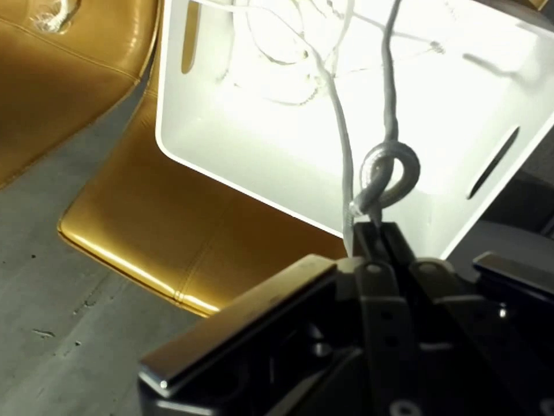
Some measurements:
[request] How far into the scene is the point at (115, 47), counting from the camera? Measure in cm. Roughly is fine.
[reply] 64 cm or so.
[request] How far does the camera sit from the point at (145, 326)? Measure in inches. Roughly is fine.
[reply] Looks like 23 in.
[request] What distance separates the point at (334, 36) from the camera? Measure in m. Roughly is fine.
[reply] The camera is 0.53 m from the point at (334, 36).
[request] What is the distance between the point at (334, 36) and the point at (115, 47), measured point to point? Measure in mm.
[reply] About 327 mm, straight-line.
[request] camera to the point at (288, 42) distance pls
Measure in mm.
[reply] Roughly 556 mm from the viewpoint.
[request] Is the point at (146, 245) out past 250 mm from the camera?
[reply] Yes
